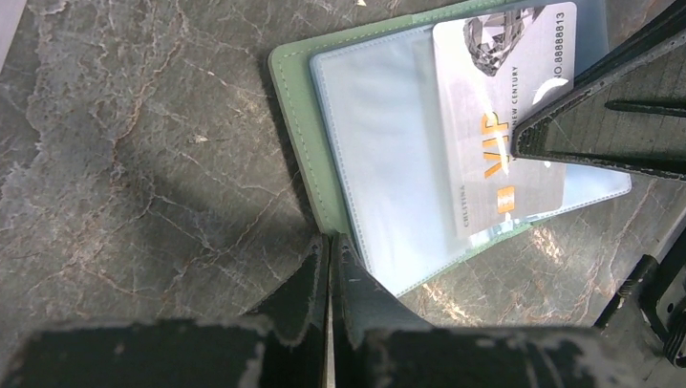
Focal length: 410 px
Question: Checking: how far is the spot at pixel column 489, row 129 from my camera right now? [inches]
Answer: 6.5 in.

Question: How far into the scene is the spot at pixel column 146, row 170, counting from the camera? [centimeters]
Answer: 12.4 cm.

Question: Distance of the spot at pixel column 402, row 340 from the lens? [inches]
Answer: 1.3 in.

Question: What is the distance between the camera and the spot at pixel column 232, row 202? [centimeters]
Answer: 13.6 cm.

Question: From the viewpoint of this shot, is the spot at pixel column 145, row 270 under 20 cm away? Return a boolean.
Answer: True

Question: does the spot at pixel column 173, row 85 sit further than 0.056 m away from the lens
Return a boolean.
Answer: True

